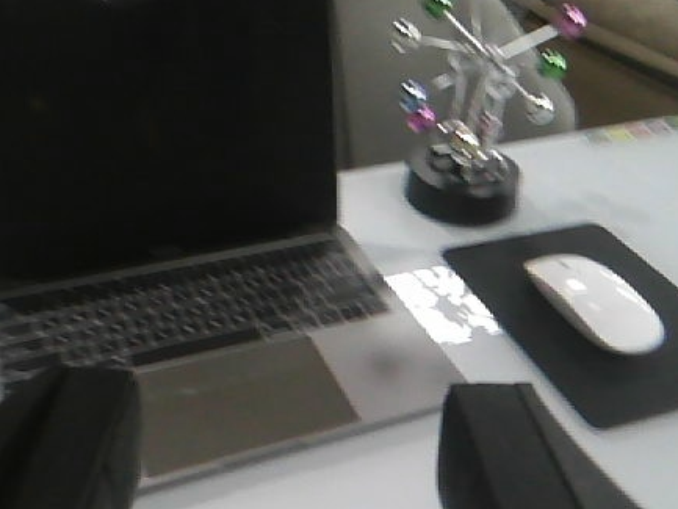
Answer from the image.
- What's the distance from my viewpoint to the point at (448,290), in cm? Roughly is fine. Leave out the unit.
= 62
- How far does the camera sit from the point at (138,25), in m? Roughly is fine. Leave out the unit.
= 0.53
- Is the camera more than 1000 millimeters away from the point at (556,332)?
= no
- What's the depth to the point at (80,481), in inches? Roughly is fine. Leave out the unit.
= 3
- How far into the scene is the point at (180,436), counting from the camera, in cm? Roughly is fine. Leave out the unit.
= 46
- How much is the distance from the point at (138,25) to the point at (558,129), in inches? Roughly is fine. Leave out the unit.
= 21
